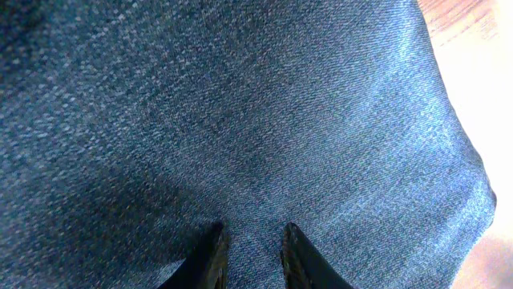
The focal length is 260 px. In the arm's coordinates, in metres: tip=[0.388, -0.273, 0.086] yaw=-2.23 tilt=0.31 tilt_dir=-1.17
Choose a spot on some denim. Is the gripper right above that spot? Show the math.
Denim: at (252, 113)
Spot straight below the gripper: (254, 237)
Error right in the image ~ -0.002 m
Error up in the image ~ 0.045 m
Image right, in the arm's axes = (cos(yaw), sin(yaw)) = (cos(-2.23), sin(-2.23)) = (-0.612, -0.790)
Image up, in the arm's axes = (-sin(yaw), cos(yaw)) = (0.790, -0.612)
Move = error right * image right + error up * image up = -0.002 * (-0.612, -0.790) + 0.045 * (0.790, -0.612) = (0.037, -0.026) m
Goal = tip + move = (0.388, -0.273) + (0.037, -0.026) = (0.425, -0.299) m
Length of the move = sqrt(0.037**2 + (-0.026)**2) = 0.045 m
Lined up (within 0.02 m)? 0.045 >= 0.02, so no
